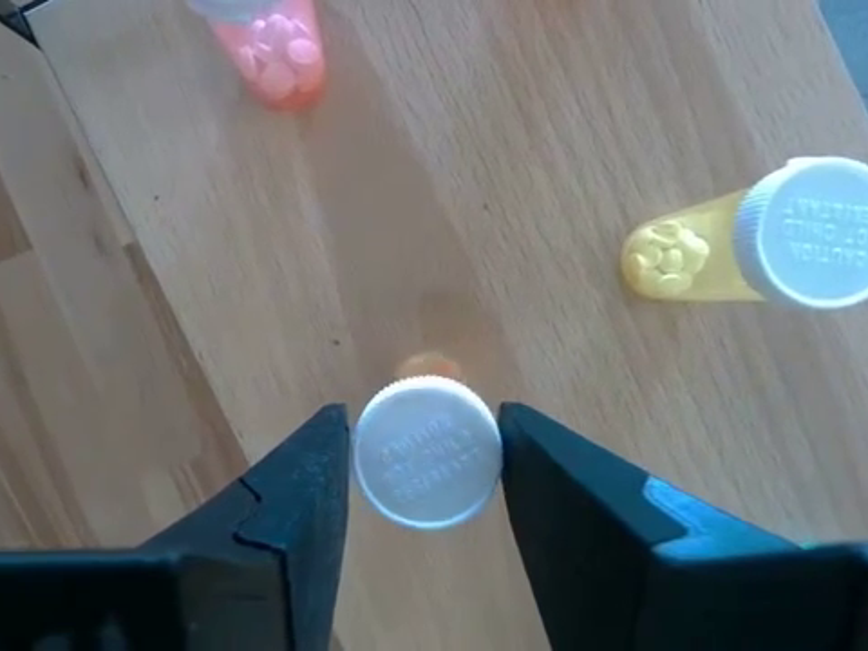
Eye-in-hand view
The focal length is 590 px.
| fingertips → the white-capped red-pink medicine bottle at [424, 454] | 0.012 meters |
